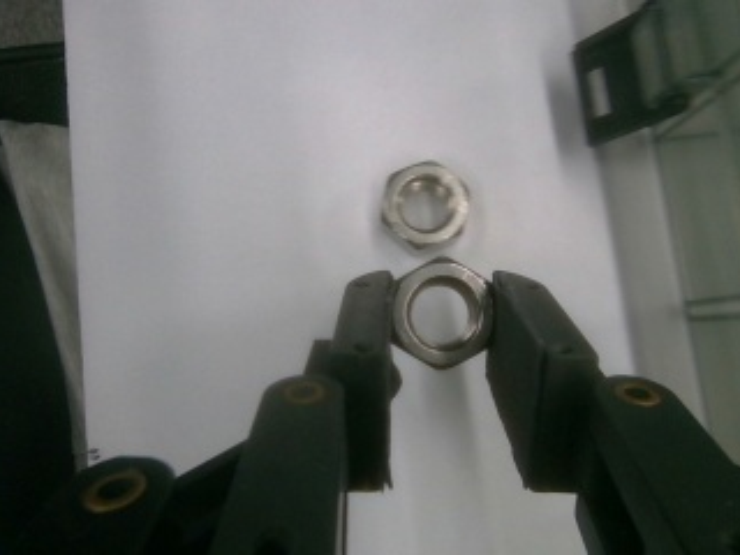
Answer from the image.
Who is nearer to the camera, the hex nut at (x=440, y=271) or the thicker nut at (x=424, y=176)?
hex nut
